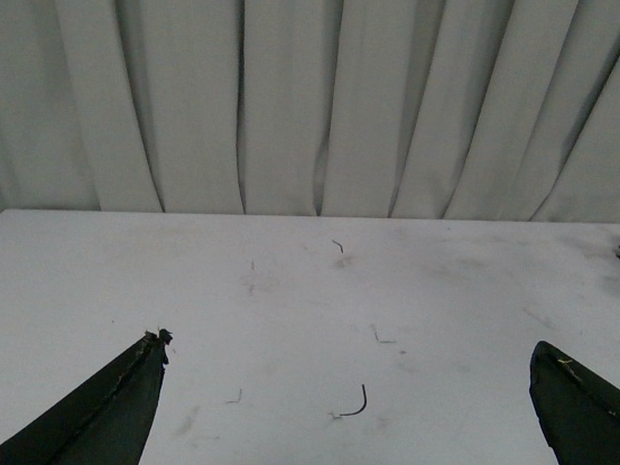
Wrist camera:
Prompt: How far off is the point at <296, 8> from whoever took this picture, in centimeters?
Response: about 51.5 centimeters

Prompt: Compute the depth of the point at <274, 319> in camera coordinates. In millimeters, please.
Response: about 490 millimeters

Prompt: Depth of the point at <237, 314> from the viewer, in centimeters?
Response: about 49.5 centimeters

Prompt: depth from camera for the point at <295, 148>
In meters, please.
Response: about 0.620 meters

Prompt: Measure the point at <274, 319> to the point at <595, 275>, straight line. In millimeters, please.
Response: about 435 millimeters

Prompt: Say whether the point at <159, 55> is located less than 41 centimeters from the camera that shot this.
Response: no

